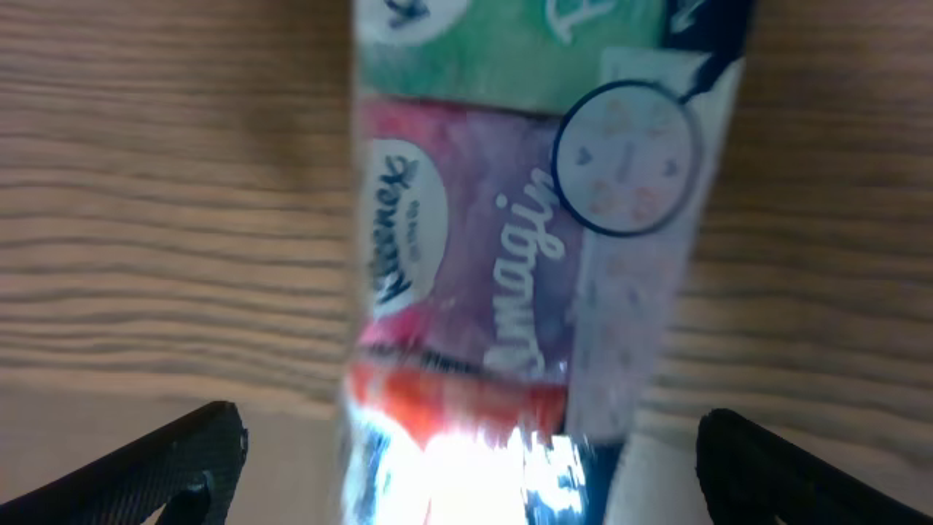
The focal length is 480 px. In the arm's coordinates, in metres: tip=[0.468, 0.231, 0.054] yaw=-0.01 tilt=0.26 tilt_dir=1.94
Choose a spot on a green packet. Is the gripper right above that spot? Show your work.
Green packet: pixel (500, 53)
Going straight down, the gripper lands at: (466, 423)
Error right in the image ≈ 0.005 m
Error up in the image ≈ 0.072 m
Image right, in the arm's axes = (cos(yaw), sin(yaw)) = (cos(-0.01), sin(-0.01)) = (1.000, -0.010)
Image up, in the arm's axes = (-sin(yaw), cos(yaw)) = (0.010, 1.000)
Move = error right · image right + error up · image up = 0.005 · (1.000, -0.010) + 0.072 · (0.010, 1.000) = (0.006, 0.072) m
Goal = tip + move = (0.468, 0.231) + (0.006, 0.072) = (0.474, 0.303) m
Distance to move = √(0.006² + 0.072²) = 0.072 m
Lined up (within 0.02 m)? 0.072 ≥ 0.02, so no
